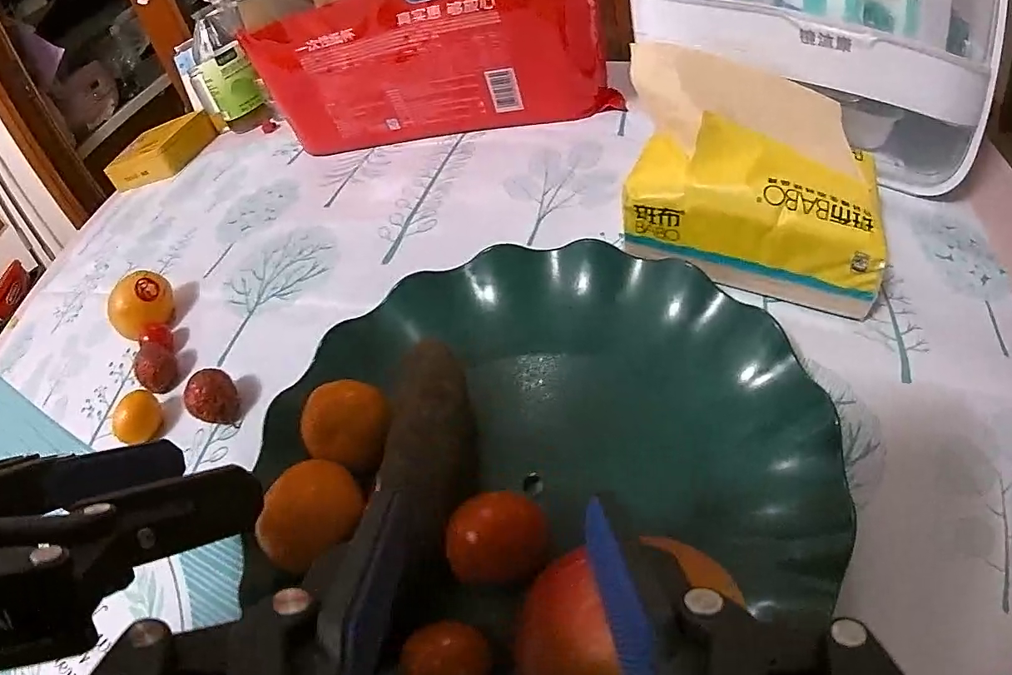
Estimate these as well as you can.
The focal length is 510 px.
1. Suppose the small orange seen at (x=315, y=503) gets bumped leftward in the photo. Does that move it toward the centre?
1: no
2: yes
1
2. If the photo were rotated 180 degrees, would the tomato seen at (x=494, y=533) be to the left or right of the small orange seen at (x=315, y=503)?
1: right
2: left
2
